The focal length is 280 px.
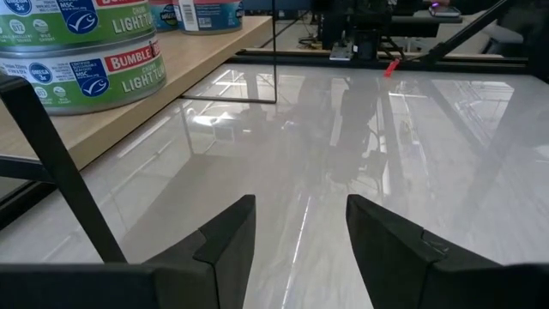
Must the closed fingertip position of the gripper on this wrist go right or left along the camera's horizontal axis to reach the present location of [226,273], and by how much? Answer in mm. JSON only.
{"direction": "left", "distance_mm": 22}

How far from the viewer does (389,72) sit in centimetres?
62.0

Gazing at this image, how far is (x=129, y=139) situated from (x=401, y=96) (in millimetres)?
479

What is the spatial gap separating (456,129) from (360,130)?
14.5 cm

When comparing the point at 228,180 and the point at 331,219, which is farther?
the point at 228,180

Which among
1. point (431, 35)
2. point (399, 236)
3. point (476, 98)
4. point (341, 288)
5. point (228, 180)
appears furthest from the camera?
point (431, 35)

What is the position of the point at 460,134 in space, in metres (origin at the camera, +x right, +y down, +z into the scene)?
(0.269, -0.034, 0.405)

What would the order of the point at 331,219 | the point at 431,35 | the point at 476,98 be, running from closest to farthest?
the point at 331,219 < the point at 476,98 < the point at 431,35

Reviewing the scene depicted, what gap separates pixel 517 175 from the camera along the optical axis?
324 mm

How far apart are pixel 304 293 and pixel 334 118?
0.305m

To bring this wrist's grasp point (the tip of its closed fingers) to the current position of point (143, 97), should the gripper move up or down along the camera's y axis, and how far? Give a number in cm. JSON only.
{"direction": "up", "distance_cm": 5.8}

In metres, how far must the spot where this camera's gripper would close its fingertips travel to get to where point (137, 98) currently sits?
0.131

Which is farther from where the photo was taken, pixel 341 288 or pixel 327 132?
pixel 327 132

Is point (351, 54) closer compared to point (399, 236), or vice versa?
point (399, 236)

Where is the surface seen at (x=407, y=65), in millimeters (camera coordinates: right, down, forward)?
(302, -212, 638)

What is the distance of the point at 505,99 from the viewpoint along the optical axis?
49.8 centimetres

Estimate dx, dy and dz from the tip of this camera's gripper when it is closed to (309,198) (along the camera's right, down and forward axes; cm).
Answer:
(2.5, 2.6, 19.6)

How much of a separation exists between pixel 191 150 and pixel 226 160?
59mm

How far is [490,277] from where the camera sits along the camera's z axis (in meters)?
0.043

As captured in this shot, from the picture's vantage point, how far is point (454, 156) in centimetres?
35.9

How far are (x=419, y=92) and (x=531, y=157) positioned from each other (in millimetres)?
228

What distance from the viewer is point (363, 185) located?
32.0 cm

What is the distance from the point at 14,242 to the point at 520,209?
0.507m

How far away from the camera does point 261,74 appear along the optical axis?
2.137 ft

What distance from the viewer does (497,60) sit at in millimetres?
639

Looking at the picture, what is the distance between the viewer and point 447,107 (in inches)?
18.83

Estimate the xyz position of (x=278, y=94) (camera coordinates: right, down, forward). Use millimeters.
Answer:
(2, -123, 546)
